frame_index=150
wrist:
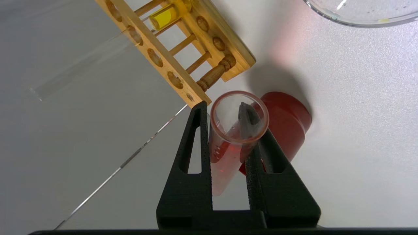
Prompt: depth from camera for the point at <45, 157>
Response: Around 13.5 inches.

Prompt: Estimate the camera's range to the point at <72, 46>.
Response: The camera is 14.5 inches from the point at <72, 46>.

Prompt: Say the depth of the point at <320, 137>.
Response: 10.5 inches or so.

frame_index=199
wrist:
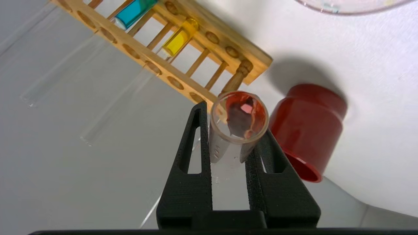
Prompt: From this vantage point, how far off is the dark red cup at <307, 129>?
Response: It's about 8.5 inches away.

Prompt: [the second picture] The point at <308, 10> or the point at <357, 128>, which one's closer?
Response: Going with the point at <308, 10>.

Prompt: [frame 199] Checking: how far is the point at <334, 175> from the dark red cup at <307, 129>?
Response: Just about 12.0 inches.

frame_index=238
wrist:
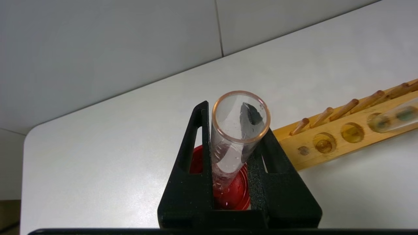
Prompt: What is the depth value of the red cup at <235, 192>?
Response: 10.5 inches, roughly.

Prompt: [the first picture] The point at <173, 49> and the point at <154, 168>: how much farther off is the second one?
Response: Just about 5.9 inches.

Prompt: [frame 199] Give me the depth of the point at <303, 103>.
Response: Somewhere near 9.1 inches.

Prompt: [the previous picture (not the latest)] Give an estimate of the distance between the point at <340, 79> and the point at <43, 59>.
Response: I get 19.4 inches.

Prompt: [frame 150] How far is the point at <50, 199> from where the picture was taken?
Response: It's roughly 13.4 inches from the lens.

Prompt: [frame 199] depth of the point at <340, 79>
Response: Around 8.4 inches.

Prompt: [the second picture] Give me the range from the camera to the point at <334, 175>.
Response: 17.5 inches from the camera.

